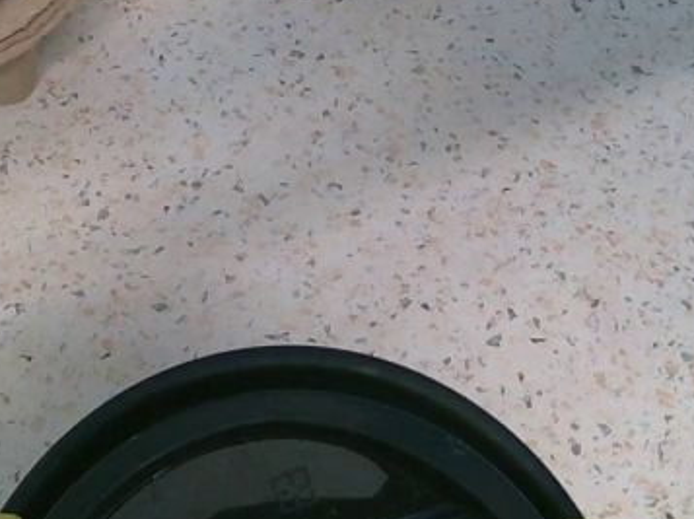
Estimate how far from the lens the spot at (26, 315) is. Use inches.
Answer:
Maybe 8.0 inches.
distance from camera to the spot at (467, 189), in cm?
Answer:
It's about 23.4 centimetres away.
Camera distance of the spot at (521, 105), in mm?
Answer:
Roughly 249 millimetres.
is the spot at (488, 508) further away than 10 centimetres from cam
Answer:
no
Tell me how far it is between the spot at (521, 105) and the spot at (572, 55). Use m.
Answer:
Roughly 0.029 metres in a straight line.
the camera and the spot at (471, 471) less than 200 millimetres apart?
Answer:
yes
